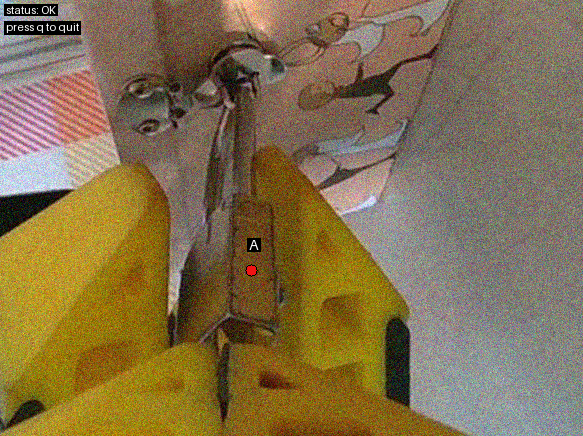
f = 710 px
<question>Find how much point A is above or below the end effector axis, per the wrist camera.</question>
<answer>Up: 6 millimeters.</answer>
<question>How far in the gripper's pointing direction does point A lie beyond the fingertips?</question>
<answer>17 millimeters.</answer>
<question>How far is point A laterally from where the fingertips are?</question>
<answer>Right: 4 millimeters.</answer>
